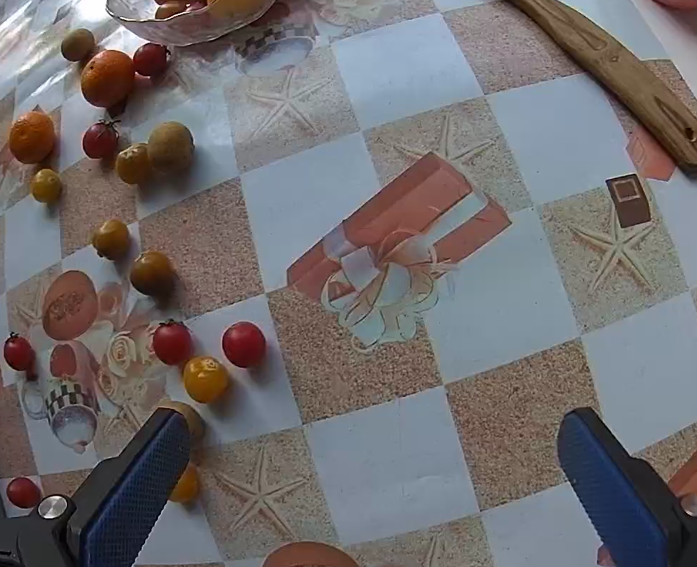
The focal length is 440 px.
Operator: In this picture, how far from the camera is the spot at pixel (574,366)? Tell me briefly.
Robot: 17.1 centimeters.
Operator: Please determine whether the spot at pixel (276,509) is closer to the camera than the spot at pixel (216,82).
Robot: yes
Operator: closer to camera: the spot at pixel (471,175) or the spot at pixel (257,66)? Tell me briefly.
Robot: The spot at pixel (471,175), it seems.
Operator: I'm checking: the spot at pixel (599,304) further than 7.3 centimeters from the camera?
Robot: yes
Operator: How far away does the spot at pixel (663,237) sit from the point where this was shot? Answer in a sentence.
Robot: It's 17.0 centimeters away.
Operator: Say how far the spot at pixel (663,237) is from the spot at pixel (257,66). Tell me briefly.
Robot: Roughly 23.3 centimeters.
